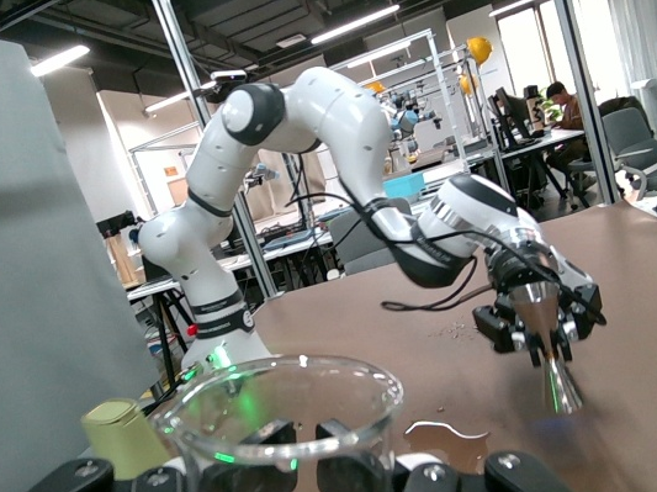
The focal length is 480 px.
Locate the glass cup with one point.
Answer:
(282, 416)

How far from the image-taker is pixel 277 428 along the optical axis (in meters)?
0.141

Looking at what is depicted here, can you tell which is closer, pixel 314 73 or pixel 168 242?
pixel 314 73

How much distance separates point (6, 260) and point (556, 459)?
158.8 centimetres

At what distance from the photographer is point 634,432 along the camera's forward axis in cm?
51.2

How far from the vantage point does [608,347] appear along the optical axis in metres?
0.689

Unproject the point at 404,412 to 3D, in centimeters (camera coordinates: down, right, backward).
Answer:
(25.0, 11.5, -70.8)

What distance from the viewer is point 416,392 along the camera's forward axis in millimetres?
754

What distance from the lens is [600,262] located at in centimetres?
100.9

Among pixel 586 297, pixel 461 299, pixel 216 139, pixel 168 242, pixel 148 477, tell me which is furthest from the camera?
pixel 461 299

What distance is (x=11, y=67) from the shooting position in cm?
169.9

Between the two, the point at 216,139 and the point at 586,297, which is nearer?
the point at 586,297

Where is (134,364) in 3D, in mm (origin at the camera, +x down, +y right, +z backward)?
(472, -770, -1905)

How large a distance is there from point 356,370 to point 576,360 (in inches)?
26.02

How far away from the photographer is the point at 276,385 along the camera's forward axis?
0.149 meters

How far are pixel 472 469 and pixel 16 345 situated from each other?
1.424 meters

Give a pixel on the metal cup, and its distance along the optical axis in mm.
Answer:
[556, 374], 546 mm

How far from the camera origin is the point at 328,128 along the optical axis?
74.8 cm

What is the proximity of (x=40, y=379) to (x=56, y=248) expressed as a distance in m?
0.453
